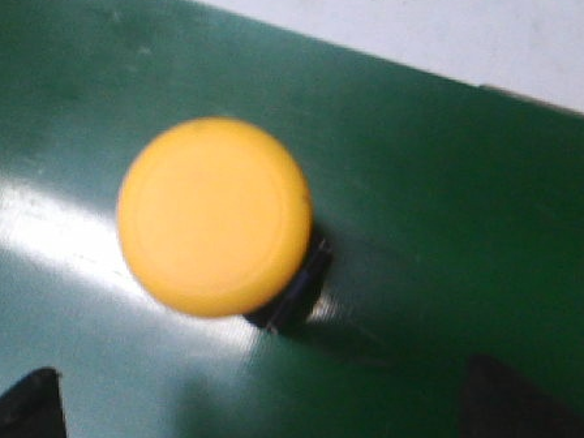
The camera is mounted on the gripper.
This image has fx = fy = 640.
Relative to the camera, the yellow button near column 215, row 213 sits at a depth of 11.3 cm.
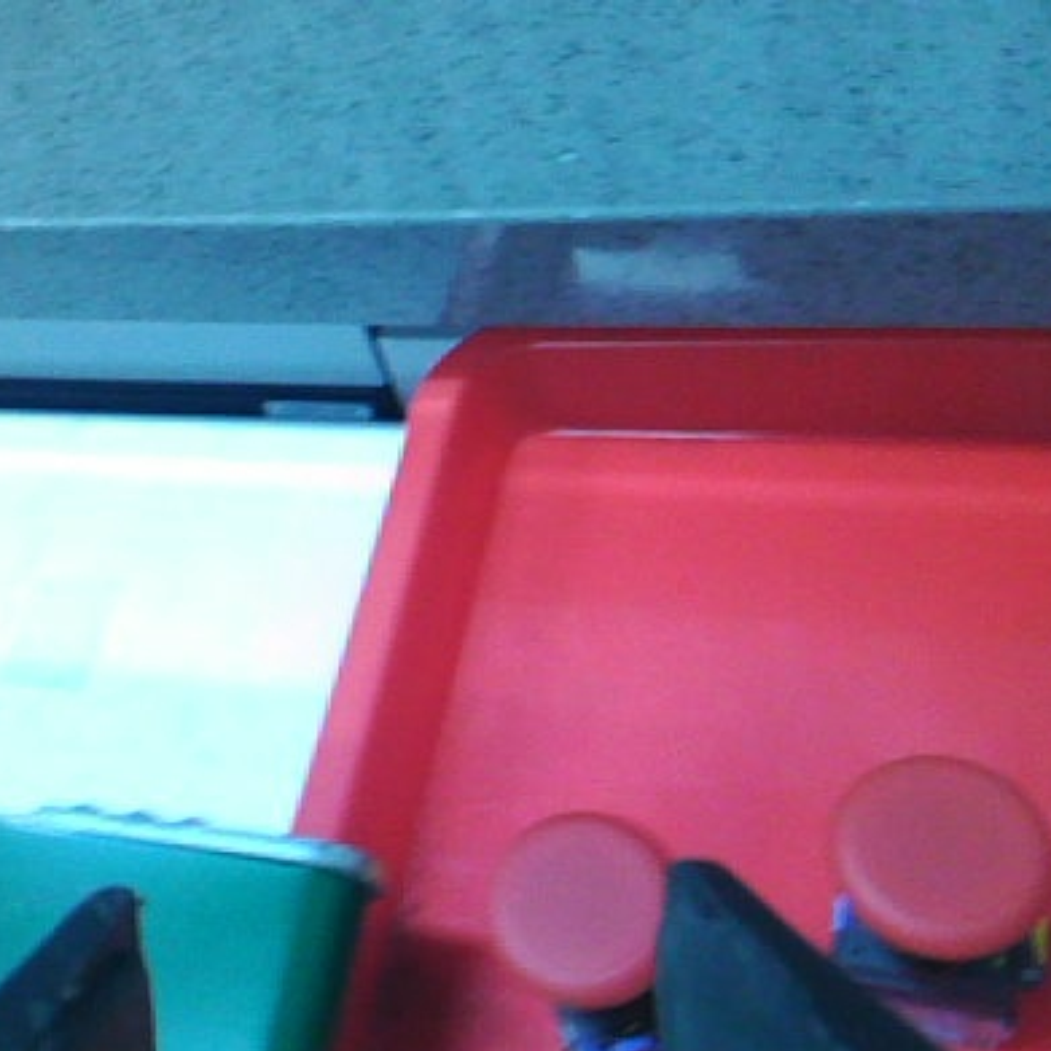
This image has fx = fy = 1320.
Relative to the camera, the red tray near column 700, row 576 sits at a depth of 36.9 cm.
